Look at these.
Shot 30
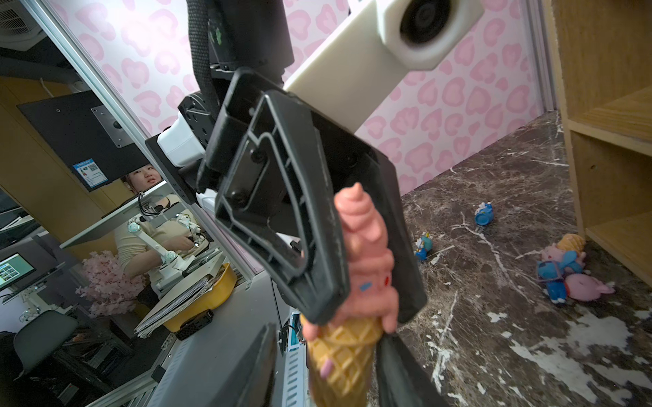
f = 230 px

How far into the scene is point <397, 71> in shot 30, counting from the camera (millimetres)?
114mm

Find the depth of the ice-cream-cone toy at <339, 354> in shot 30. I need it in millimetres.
75mm

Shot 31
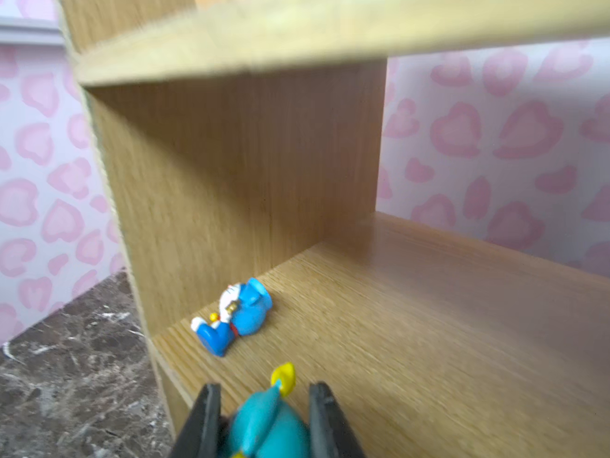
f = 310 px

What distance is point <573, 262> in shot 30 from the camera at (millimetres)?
278mm

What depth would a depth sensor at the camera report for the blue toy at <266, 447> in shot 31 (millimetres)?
78mm

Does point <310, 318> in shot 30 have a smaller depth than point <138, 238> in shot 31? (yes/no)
yes

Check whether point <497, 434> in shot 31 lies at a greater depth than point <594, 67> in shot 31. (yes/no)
no

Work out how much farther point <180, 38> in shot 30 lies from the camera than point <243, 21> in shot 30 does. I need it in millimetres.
423mm

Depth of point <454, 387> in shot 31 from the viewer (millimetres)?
168mm

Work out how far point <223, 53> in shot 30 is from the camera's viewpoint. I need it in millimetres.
154mm

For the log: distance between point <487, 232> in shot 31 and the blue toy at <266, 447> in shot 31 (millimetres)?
453mm

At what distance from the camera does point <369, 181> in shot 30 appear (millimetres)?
125mm

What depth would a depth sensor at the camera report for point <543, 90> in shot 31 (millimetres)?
381mm

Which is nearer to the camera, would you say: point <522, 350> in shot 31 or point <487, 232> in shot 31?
point <522, 350> in shot 31

